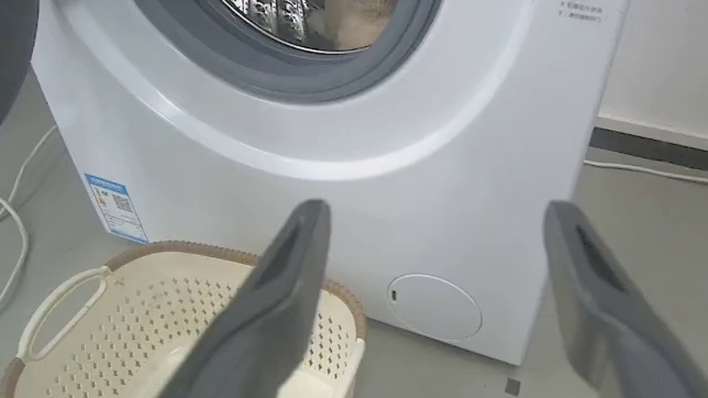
Seen from the camera, the spot at pixel (244,26) lies at a depth of 0.60 metres.
Seen from the camera, the spot at pixel (146,263) lies at a depth of 0.62 metres.
Seen from the camera, the spot at pixel (19,273) lies at a depth of 0.82 metres.
Seen from the camera, the spot at pixel (351,0) lies at a depth of 0.60 metres.
